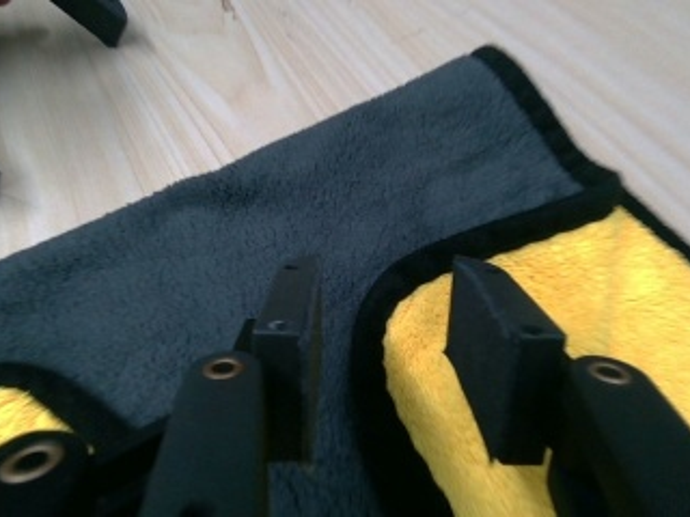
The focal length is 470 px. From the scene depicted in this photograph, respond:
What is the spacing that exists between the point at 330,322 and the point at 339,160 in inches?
2.39

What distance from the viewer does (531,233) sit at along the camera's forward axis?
152 millimetres

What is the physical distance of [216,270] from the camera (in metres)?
0.152

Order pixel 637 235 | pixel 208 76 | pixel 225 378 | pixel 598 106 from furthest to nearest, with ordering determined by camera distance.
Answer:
pixel 208 76, pixel 598 106, pixel 637 235, pixel 225 378

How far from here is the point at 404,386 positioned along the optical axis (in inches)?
5.10

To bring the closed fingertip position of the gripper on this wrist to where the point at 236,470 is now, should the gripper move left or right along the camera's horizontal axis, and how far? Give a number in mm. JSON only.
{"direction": "left", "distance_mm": 19}

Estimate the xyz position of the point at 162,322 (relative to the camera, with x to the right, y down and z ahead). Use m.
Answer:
(-0.056, 0.020, 0.144)

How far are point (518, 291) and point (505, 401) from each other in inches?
0.83

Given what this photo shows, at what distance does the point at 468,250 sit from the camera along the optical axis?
149 mm

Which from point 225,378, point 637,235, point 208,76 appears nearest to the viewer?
point 225,378

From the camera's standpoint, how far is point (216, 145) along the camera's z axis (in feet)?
0.628

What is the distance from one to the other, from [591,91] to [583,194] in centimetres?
6.5

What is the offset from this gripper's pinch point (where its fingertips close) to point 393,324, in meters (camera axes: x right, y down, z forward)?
(0.007, 0.011, 0.026)

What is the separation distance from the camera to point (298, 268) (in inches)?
3.72

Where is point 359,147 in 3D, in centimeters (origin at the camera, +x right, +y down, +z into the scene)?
(0.5, -4.0, 17.0)

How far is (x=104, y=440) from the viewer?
11.6cm

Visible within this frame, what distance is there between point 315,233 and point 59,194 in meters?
0.108

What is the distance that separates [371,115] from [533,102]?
0.194 feet

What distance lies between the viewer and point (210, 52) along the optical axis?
22.2 cm

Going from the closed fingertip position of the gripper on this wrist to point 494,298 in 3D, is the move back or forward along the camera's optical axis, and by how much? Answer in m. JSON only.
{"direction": "back", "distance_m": 0.028}

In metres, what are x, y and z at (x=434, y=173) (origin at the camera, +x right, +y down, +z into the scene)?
(0.032, -0.030, 0.166)

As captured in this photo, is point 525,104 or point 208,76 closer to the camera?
point 525,104

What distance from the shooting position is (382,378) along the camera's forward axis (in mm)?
131

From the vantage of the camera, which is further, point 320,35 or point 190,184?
point 320,35

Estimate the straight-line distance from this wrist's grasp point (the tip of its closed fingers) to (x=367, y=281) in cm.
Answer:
3.5
